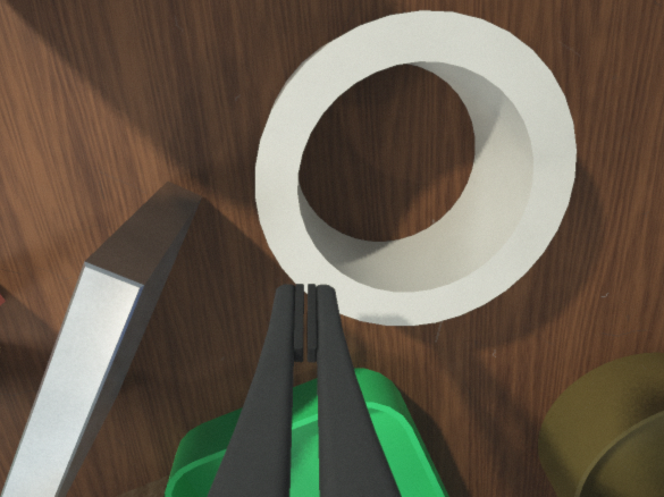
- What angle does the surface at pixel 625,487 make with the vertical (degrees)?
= 90
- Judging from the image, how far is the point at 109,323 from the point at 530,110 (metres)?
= 0.14
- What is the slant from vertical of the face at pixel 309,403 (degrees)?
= 0
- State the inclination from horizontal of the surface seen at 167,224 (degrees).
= 90
